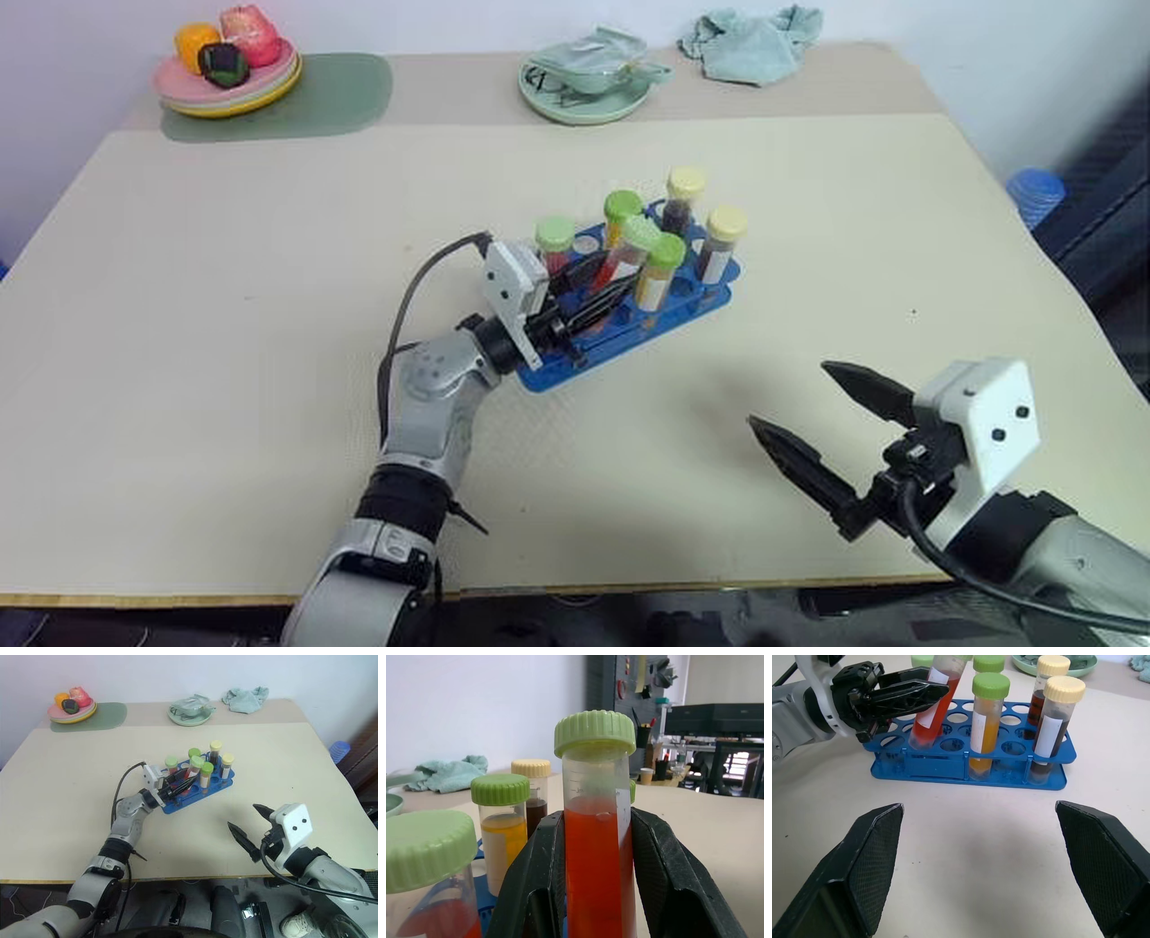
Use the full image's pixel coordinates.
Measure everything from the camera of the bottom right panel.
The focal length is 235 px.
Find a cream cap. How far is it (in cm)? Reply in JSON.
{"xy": [1064, 690], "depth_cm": 20.0}
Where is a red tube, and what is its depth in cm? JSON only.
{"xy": [933, 707], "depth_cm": 22.3}
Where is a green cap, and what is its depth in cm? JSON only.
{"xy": [990, 686], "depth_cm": 19.9}
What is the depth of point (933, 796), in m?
0.270
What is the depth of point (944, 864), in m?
0.211
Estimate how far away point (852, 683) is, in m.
0.200
